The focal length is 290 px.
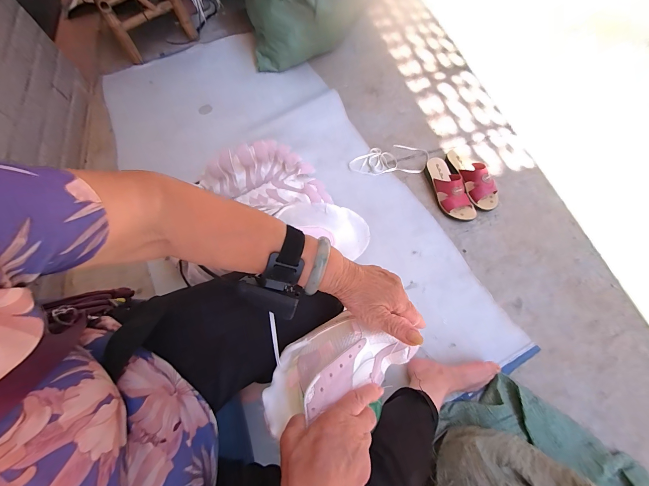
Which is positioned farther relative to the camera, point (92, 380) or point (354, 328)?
point (354, 328)

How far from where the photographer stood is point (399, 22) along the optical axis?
113.7 cm

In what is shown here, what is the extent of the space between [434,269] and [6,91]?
122.7cm

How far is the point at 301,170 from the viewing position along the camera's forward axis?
0.783 metres

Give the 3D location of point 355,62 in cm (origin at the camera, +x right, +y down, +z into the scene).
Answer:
(11.7, -68.1, 107.4)

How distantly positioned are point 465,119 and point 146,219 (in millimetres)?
1074

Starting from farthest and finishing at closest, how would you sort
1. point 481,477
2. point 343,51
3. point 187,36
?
1. point 187,36
2. point 343,51
3. point 481,477

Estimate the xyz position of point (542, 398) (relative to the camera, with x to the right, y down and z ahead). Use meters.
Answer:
(0.502, 0.358, 0.658)

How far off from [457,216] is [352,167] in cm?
35.6

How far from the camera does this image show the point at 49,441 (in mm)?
176

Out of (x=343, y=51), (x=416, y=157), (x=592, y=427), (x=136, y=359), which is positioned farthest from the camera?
(x=343, y=51)

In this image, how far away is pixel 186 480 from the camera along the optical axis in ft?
0.949

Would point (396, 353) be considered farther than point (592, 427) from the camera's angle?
No

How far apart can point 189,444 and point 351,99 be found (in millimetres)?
1113

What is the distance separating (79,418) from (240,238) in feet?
0.555

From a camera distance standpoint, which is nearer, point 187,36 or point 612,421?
point 612,421

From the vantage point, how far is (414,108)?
1042mm

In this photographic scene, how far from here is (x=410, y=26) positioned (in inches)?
44.82

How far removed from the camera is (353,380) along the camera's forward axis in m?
0.323

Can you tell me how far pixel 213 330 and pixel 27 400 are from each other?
18.0cm

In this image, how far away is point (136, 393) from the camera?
28.2 centimetres

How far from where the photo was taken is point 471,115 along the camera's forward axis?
0.996m

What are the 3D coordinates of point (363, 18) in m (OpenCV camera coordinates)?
(0.145, -0.843, 1.071)
